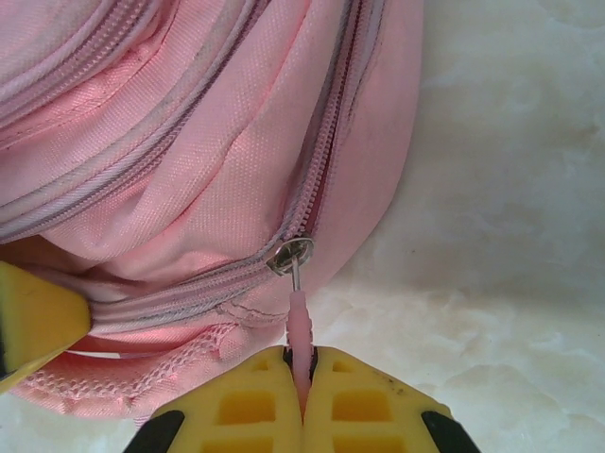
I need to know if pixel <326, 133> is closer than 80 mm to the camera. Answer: Nope.
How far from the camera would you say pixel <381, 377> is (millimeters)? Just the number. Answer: 76
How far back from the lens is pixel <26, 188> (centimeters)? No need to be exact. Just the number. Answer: 11
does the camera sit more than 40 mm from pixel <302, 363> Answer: Yep.
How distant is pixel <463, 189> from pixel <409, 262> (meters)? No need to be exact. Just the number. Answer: 0.04
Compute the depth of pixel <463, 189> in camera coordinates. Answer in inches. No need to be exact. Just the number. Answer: 6
